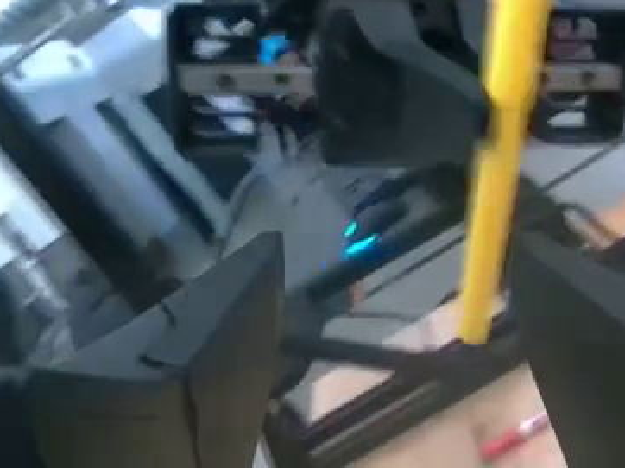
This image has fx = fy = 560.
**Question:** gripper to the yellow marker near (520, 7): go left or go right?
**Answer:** It's right for the yellow marker near (520, 7).

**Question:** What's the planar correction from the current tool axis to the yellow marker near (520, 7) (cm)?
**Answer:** Shift 2.9 centimeters to the right and 4.3 centimeters up.

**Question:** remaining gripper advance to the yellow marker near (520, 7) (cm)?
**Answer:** Something like 3.7 centimeters.

